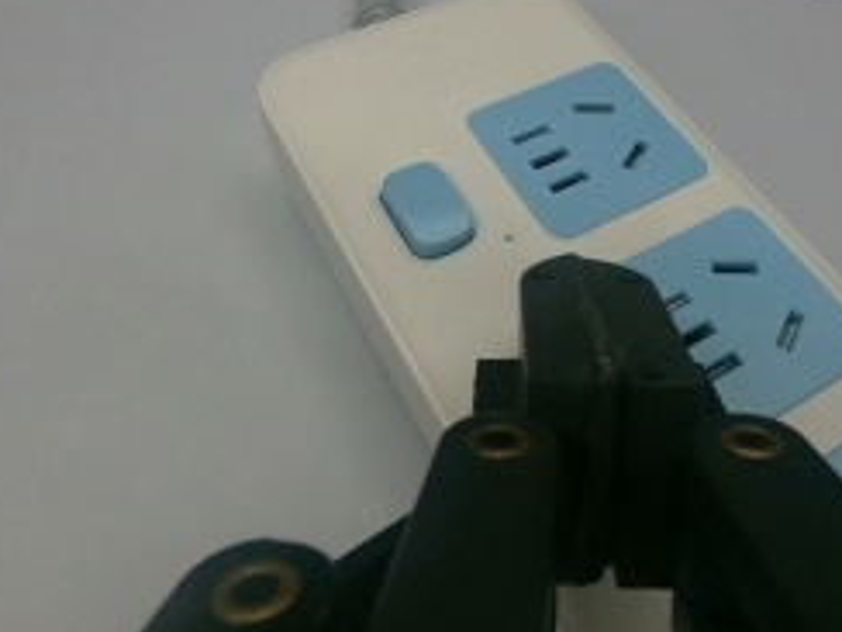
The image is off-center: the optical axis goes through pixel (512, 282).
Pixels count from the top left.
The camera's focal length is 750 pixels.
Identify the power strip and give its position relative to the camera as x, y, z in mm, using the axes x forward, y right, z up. (136, -5, 24)
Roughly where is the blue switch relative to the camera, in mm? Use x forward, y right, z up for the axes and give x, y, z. (126, -15, 13)
